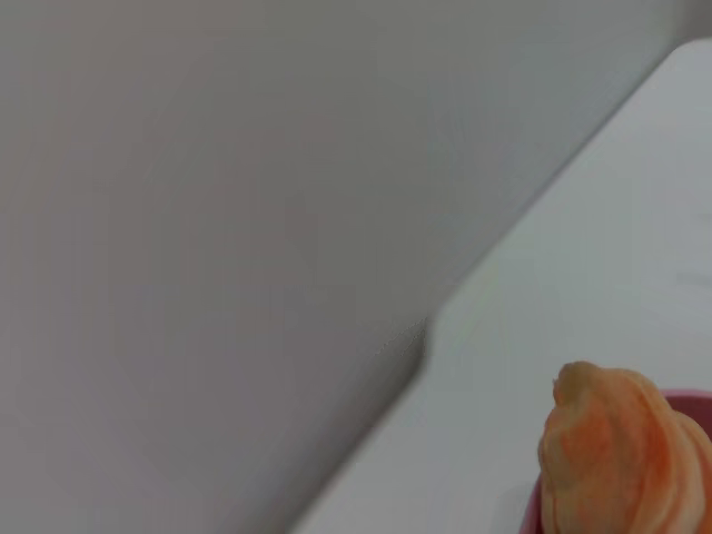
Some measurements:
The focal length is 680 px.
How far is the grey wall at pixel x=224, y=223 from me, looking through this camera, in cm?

~33.0 centimeters

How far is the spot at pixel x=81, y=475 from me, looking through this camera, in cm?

~31.8 centimeters

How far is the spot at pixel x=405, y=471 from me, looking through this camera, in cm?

~40.3 centimeters

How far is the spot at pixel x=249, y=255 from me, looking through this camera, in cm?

~34.7 centimeters

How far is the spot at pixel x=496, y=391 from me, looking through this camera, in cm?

~42.0 centimeters

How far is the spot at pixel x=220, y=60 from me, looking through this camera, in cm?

~30.2 centimeters

